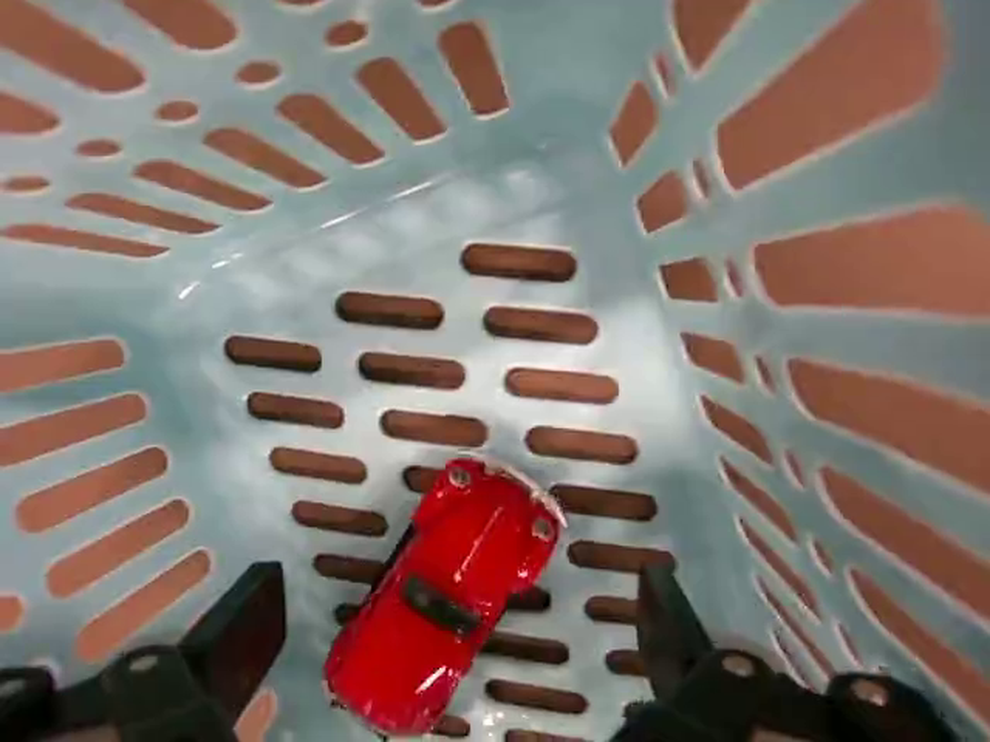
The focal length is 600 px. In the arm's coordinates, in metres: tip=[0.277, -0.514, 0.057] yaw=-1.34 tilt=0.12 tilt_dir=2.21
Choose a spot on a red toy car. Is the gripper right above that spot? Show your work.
Red toy car: at (440, 595)
Where the gripper would land: (477, 541)
Offset right in the picture ≈ -0.011 m
Offset up in the picture ≈ -0.015 m
Picture right, in the arm's axes = (cos(yaw), sin(yaw)) = (cos(-1.34), sin(-1.34)) = (0.229, -0.973)
Picture up, in the arm's axes = (-sin(yaw), cos(yaw)) = (0.973, 0.229)
Move = offset right * picture right + offset up * picture up = -0.011 * (0.229, -0.973) + (-0.015) * (0.973, 0.229) = (-0.017, 0.007) m
New position = tip + move = (0.277, -0.514) + (-0.017, 0.007) = (0.260, -0.507) m
Distance to move = sqrt((-0.017)^2 + 0.007^2) = 0.018 m
Lined up (within 0.02 m)? 0.018 < 0.02, so yes
